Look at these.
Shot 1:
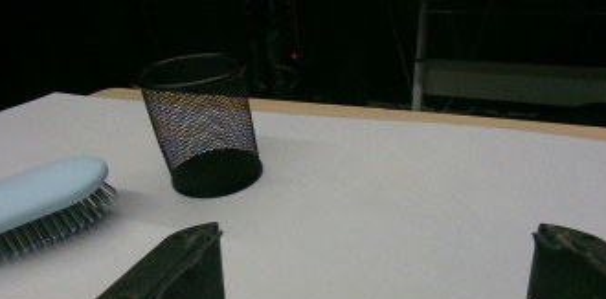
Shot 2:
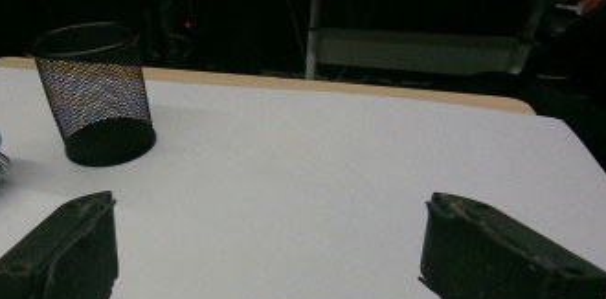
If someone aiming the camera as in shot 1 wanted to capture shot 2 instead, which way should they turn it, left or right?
right

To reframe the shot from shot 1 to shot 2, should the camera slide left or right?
right

